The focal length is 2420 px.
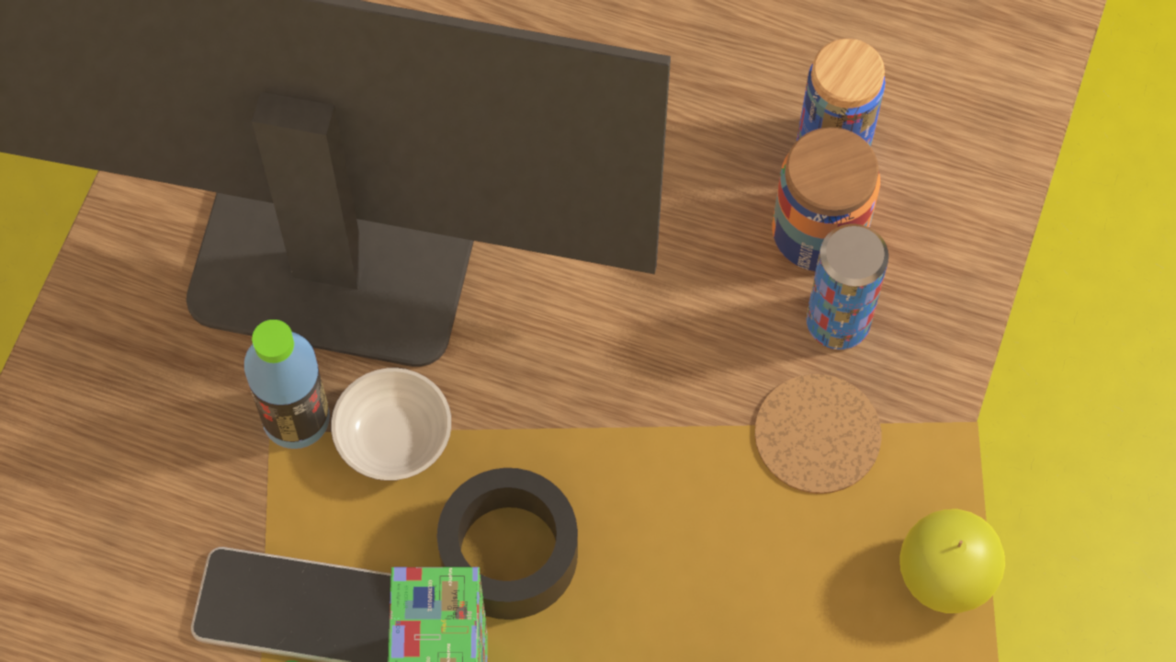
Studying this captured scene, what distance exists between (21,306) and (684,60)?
41.59 inches

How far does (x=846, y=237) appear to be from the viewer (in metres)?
1.873

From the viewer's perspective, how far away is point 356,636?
187.6 centimetres

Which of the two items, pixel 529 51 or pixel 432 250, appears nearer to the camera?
pixel 529 51

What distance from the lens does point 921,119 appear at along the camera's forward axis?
6.779ft

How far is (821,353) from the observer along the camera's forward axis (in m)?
1.980

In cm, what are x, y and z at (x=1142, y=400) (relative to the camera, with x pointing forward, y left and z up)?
(277.1, -63.3, -7.9)

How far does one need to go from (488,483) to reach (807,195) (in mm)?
337

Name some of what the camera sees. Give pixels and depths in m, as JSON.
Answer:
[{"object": "can", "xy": [846, 286], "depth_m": 1.865}, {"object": "jar", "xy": [843, 89], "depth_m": 1.919}]

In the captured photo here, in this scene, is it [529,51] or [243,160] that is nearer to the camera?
[529,51]

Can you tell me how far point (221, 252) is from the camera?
200.4 cm

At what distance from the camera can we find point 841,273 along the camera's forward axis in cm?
186.1

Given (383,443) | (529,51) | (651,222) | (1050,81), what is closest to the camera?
(529,51)

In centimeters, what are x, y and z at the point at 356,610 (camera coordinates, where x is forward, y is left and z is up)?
(188.4, 18.0, -21.7)

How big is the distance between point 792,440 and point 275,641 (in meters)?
0.439

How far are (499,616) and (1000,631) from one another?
3.097ft

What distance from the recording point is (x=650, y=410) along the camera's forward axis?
1960mm

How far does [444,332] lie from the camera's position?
6.484ft
